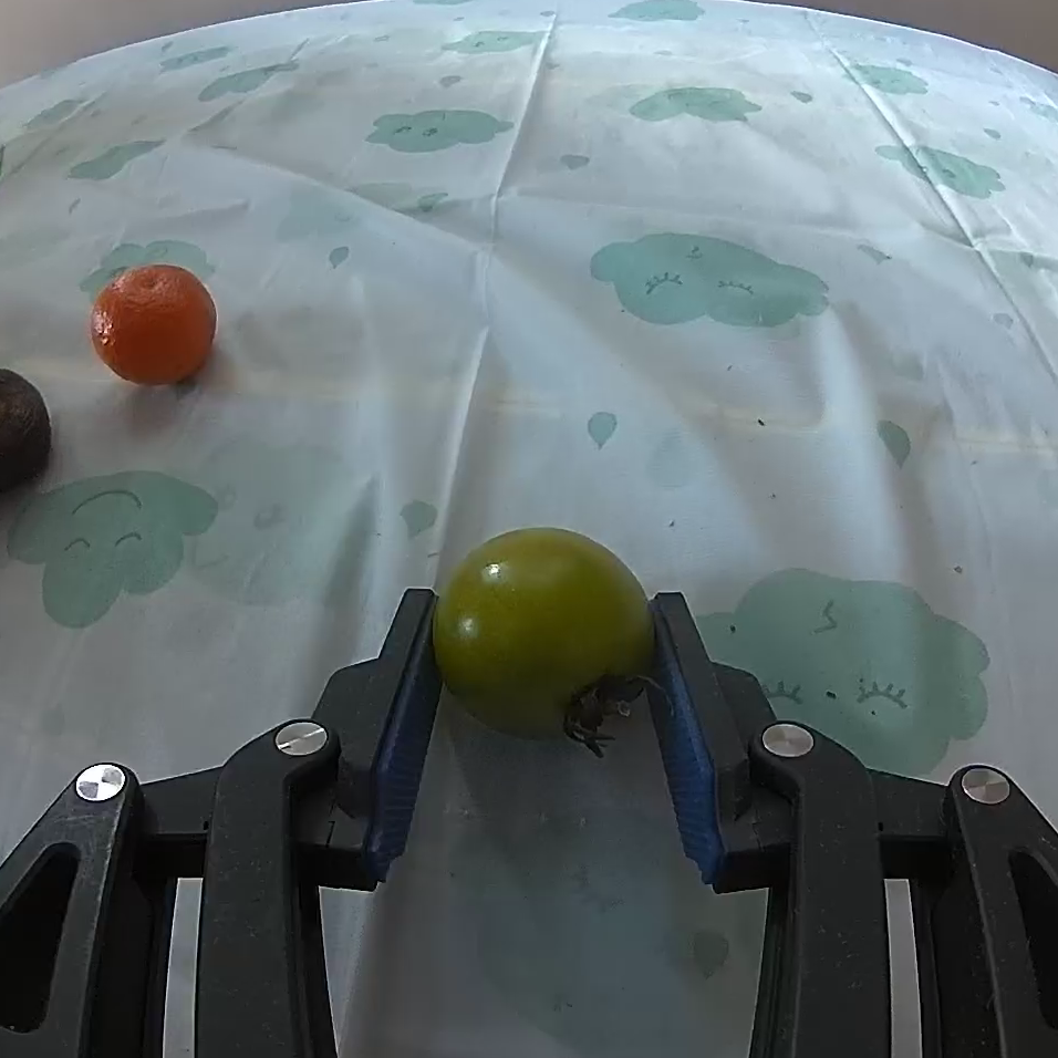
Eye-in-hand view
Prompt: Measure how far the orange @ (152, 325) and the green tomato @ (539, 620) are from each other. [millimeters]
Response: The distance from the orange @ (152, 325) to the green tomato @ (539, 620) is 137 mm.

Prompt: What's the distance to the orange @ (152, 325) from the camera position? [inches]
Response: Relative to the camera, the orange @ (152, 325) sits at a depth of 6.4 in.

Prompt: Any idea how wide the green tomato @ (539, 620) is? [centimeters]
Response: The width of the green tomato @ (539, 620) is 3.2 cm.

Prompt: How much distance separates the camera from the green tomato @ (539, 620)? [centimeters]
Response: The z-distance from the camera to the green tomato @ (539, 620) is 9.6 cm.

